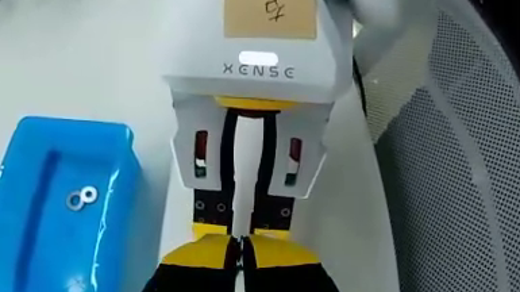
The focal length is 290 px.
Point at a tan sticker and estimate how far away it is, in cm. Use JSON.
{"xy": [257, 11], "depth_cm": 7.7}
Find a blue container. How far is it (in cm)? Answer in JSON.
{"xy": [50, 260], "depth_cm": 17.9}
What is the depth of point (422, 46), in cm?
27.5
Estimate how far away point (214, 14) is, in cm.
7.8
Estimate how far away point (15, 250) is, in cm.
17.1
